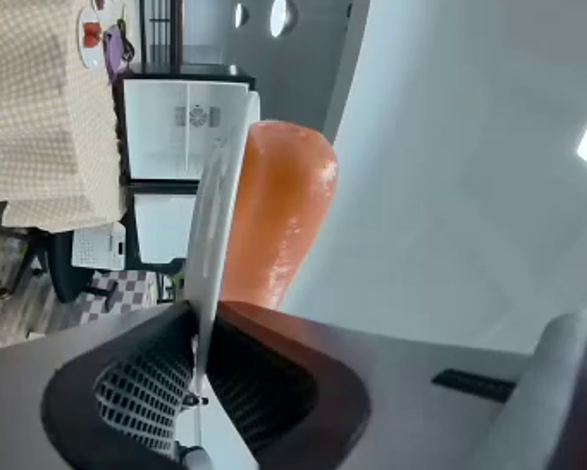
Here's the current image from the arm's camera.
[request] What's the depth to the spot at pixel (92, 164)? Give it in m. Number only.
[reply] 0.48
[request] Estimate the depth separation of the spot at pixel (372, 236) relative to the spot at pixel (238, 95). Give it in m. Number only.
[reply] 2.11
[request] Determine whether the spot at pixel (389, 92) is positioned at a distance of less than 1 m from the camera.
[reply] Nope
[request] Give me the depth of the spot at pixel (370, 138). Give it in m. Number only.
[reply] 1.96
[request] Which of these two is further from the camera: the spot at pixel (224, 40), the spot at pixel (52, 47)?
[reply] spot at pixel (224, 40)
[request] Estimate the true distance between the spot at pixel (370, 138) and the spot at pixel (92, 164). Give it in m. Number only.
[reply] 1.92
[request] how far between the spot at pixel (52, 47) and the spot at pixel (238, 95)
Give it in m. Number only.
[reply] 0.58
